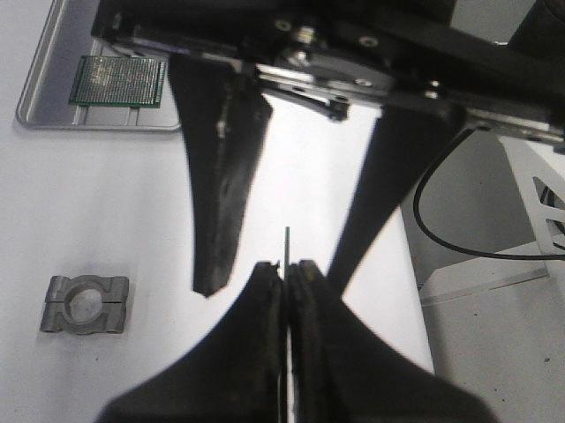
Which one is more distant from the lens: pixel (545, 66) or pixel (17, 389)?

pixel (17, 389)

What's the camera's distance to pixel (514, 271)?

666mm

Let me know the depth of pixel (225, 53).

137mm

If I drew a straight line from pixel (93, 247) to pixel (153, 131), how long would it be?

113mm

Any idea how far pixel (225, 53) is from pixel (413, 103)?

62mm

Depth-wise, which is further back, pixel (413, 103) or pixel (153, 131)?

pixel (153, 131)

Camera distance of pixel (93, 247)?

328mm

